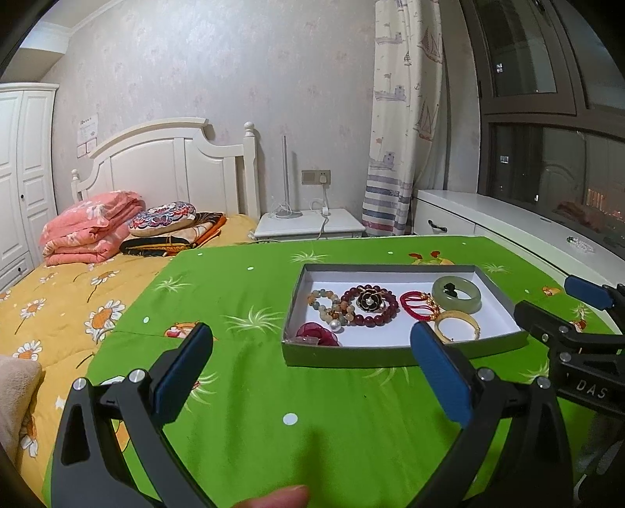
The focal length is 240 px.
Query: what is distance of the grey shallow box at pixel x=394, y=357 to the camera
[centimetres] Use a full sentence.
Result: The estimated depth of the grey shallow box at pixel x=394, y=357 from the camera is 20.7 centimetres.
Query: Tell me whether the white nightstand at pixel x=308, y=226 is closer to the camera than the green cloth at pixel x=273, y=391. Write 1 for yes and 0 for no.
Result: 0
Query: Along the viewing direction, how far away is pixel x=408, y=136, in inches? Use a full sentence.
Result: Along the camera's viewing axis, pixel x=408, y=136 is 33.0 inches out.
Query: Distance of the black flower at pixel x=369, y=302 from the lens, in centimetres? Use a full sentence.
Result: From the lens, the black flower at pixel x=369, y=302 is about 29.0 centimetres away.
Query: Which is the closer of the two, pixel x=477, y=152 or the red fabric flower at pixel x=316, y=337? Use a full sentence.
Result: Comparing how far pixel x=477, y=152 and the red fabric flower at pixel x=316, y=337 are from the camera, the nearer is the red fabric flower at pixel x=316, y=337.
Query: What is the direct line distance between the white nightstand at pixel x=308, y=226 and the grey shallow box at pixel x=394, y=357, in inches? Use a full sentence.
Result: The distance from the white nightstand at pixel x=308, y=226 to the grey shallow box at pixel x=394, y=357 is 39.2 inches.
